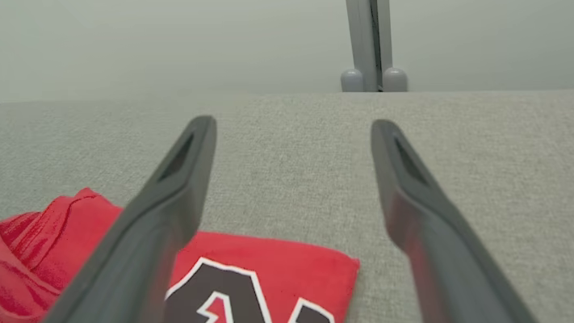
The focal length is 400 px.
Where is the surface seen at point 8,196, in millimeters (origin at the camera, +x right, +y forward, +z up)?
(-230, 331, -28)

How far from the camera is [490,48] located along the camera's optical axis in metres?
0.553

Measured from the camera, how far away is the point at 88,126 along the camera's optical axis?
419 mm

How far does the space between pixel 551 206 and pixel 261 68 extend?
1.812ft

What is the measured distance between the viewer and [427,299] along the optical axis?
72mm

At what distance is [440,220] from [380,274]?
0.464ft

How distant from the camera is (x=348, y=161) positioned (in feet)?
0.926

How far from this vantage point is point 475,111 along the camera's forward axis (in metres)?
0.314

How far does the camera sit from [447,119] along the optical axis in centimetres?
31.0

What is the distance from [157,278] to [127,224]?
0.012 metres

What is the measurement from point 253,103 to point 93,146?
0.514 ft

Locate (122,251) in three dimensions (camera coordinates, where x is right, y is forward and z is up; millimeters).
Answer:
(-28, 70, -15)

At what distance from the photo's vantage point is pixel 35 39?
2.712 ft

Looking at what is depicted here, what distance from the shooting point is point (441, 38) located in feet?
1.860

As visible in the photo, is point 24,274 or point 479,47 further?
point 479,47

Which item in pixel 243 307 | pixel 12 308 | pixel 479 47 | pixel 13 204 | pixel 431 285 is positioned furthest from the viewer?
pixel 479 47

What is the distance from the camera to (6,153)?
15.68 inches

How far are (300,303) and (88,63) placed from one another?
32.35 inches

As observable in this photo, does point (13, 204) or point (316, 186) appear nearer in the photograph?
point (316, 186)

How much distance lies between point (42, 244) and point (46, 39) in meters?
0.756

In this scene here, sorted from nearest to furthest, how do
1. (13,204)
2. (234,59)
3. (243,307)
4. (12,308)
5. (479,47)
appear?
(243,307)
(12,308)
(13,204)
(479,47)
(234,59)

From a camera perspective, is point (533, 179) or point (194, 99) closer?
point (533, 179)

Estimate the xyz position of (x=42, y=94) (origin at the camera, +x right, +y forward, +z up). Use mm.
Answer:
(-589, 936, 161)
